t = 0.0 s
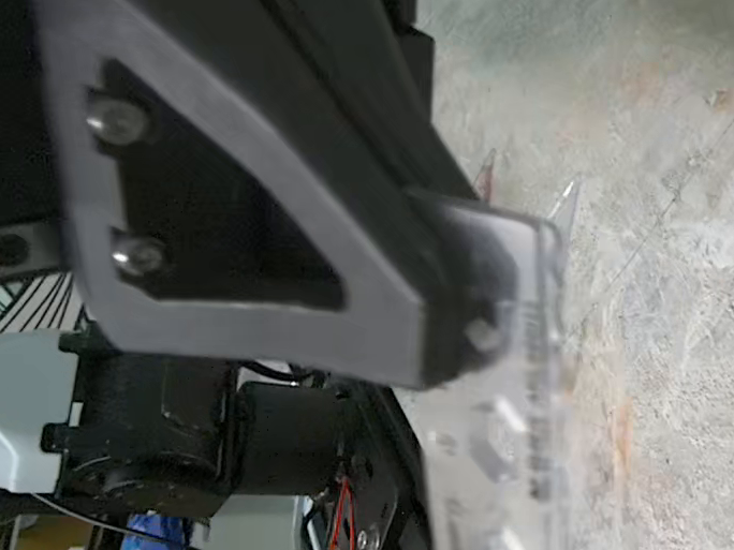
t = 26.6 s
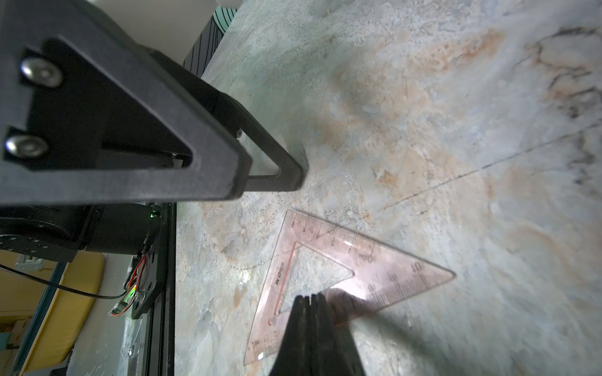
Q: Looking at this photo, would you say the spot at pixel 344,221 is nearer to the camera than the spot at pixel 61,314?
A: Yes.
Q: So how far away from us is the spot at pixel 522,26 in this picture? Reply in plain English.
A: About 7.8 centimetres.
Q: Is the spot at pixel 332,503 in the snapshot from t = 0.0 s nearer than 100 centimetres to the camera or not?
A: Yes.
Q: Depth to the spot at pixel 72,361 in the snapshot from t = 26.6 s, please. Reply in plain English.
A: Close to 45.6 centimetres.
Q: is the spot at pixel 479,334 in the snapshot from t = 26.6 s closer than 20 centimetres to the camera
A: Yes.
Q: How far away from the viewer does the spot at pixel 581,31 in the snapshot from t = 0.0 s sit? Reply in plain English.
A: Approximately 31.1 centimetres.
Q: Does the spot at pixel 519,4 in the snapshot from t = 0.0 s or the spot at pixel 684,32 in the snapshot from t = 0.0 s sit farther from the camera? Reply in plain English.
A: That's the spot at pixel 519,4 in the snapshot from t = 0.0 s.
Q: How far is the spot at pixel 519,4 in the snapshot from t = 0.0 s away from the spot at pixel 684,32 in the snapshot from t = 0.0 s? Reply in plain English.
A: About 13.1 centimetres.
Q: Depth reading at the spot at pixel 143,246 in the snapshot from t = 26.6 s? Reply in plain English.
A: 27.6 centimetres from the camera.
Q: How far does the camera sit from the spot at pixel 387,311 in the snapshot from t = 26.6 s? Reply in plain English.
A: That's 8.0 centimetres.
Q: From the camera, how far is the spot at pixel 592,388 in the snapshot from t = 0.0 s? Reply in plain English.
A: 26.7 centimetres, roughly.
